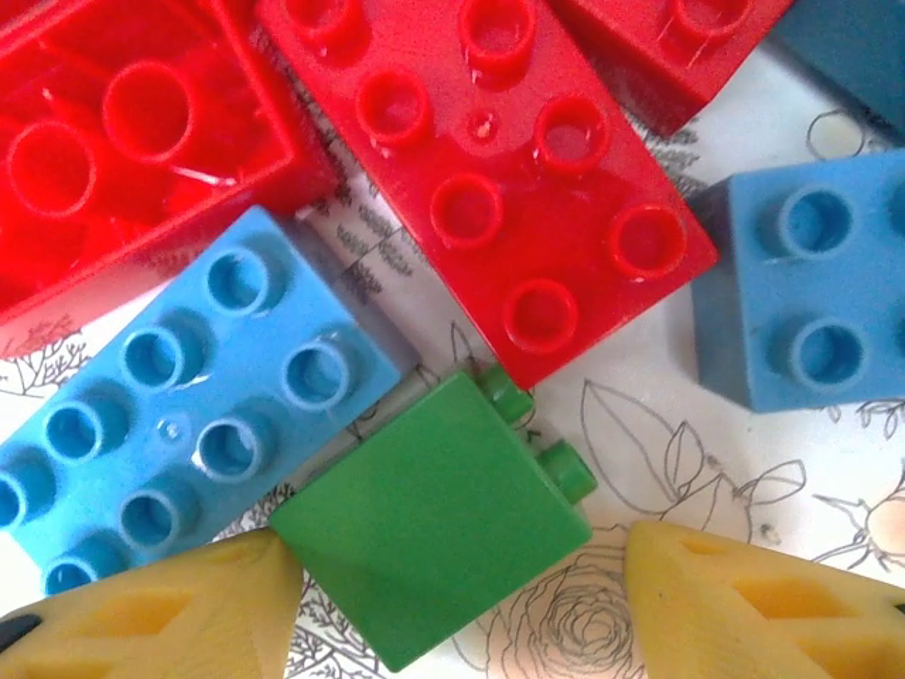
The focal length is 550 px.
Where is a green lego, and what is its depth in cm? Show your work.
Position in the image: (433, 528)
Edge pixels: (332, 601), (528, 449)
Apparent size = √((528 − 332)² + (601 − 449)²) = 248 px
Real size ≈ 3.9 cm
Distance = focal length × real size ÷ apparent size = 550 × 3.9 ÷ 248 = 8.6 cm
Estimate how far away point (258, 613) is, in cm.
7.6
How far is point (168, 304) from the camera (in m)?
0.08
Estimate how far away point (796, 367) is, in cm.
6.7
